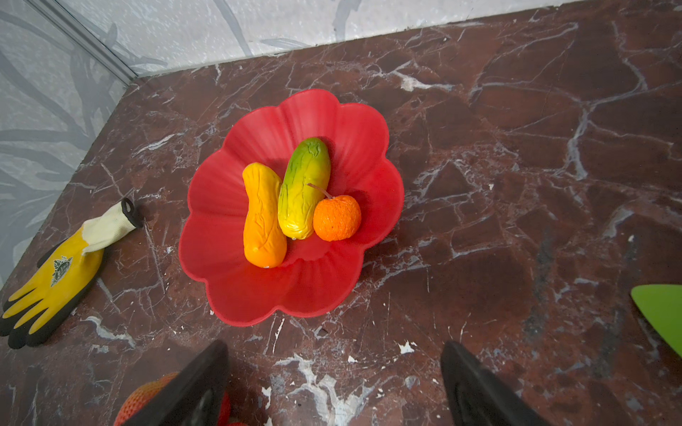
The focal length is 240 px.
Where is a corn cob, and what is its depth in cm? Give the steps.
Location: (262, 220)
Edge pixels: (264, 165), (265, 267)
Apparent size = √((265 - 264)² + (267 - 165)²) = 102 px
Actual size ≈ 11.3 cm
Distance from the camera = focal length · actual size / apparent size = 240 · 11.3 / 102 = 26.6 cm
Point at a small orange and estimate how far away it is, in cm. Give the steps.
Location: (336, 217)
Edge pixels: (312, 224), (361, 212)
Apparent size = √((361 - 312)² + (224 - 212)²) = 50 px
Actual size ≈ 4.9 cm
Distance from the camera = focal length · actual size / apparent size = 240 · 4.9 / 50 = 23.5 cm
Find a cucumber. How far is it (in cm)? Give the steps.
Location: (302, 187)
Edge pixels: (290, 237), (318, 138)
Apparent size = √((318 - 290)² + (237 - 138)²) = 103 px
Actual size ≈ 11.3 cm
Distance from the camera = focal length · actual size / apparent size = 240 · 11.3 / 103 = 26.3 cm
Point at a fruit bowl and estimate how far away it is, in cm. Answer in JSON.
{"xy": [295, 305], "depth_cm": 20.8}
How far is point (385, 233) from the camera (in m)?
0.20
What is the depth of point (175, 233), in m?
0.35
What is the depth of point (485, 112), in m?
0.27
